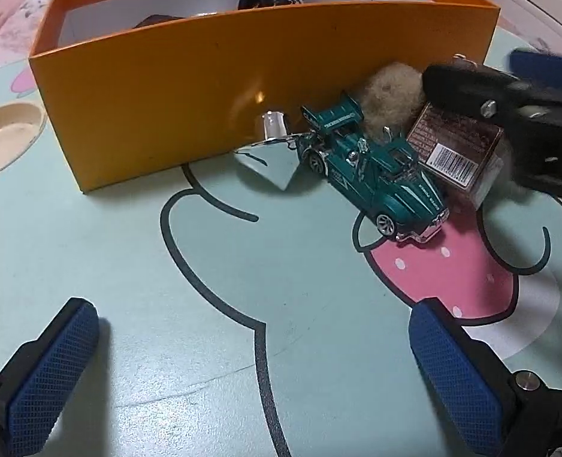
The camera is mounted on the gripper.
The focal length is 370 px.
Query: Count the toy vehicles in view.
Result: There is one toy vehicle.
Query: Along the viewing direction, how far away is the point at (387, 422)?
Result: 0.103m
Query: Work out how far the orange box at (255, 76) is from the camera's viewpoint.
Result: 0.138m
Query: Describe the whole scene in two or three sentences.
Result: An orange open-topped box stands on a pale blue-green surface with black cartoon outlines and a pink spotted patch. In front of it are a dark green toy vehicle, a fuzzy beige ball, a small brown package with a barcode and a shiny silver item. Gripper fingers with blue textured pads reach in from the bottom corners.
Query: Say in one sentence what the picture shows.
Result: A gripper is held over a pale table printed with a cartoon design, where a green toy vehicle sits beside an orange box and a few small items.
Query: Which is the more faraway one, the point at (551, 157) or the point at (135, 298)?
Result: The point at (135, 298)
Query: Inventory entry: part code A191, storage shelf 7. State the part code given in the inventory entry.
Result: The part code is A191.
